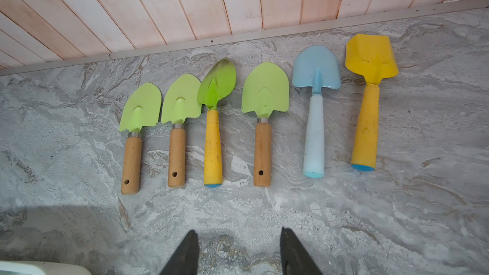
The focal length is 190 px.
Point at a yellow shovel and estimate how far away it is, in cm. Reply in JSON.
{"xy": [369, 52], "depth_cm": 26.9}
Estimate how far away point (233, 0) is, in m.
0.331
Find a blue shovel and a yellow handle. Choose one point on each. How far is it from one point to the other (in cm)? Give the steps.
Blue shovel: at (316, 66), depth ≈ 28.3 cm
Yellow handle: at (365, 147), depth ≈ 22.8 cm
Offset in the image plane ≈ 11.4 cm
Depth offset = 28.3 − 22.8 = 5.5 cm
Total distance = √(offset in the image plane² + depth offset²) = √(11.4² + 5.5²) = 12.7 cm
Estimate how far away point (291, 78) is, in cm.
30.8
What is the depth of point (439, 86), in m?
0.261
